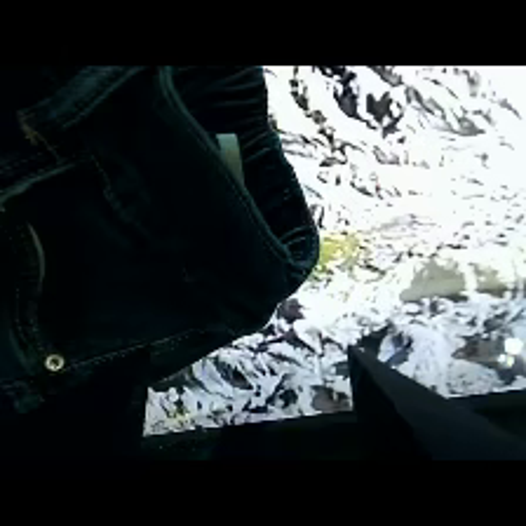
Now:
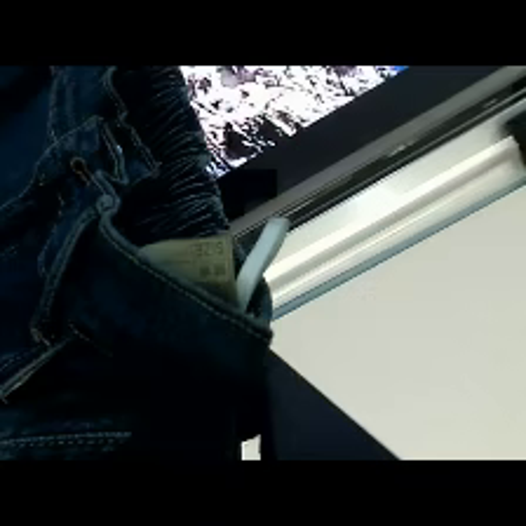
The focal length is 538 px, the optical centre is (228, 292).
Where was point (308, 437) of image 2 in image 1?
on the gripper
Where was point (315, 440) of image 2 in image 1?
on the gripper
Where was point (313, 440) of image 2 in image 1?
on the gripper
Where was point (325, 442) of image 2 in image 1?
on the gripper
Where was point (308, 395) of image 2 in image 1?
on the gripper
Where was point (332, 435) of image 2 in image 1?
on the gripper
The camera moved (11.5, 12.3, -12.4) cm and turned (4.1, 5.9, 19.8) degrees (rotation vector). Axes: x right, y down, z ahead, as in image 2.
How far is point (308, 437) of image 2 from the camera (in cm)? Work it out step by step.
In image 1: it moves with the camera, so can't triangulate
Depth by eye ~ 10.7 cm
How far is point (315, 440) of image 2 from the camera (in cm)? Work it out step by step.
In image 1: it moves with the camera, so can't triangulate
Depth by eye ~ 10.6 cm
